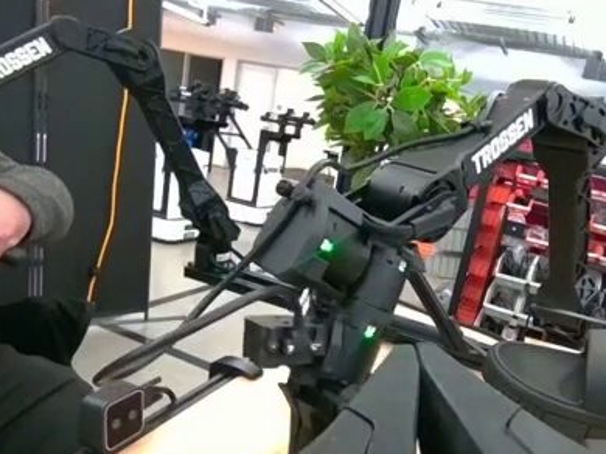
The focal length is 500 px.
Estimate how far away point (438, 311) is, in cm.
72.1
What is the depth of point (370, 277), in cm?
38.4
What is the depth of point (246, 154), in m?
3.523
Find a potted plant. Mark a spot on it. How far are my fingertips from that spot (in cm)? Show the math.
Where the fingertips would meet: pixel (415, 363), depth ≈ 10.9 cm
Potted plant: pixel (395, 100), depth ≈ 53.7 cm
Forward = object depth - fingertip depth = 53.7 - 10.9 = 42.8 cm
Right of the fingertips ≈ 2.1 cm
Down from the fingertips ≈ -21.0 cm
Distance = √(forward² + right² + down²) = √(42.8² + 2.1² + (-21.0)²) = 47.7 cm
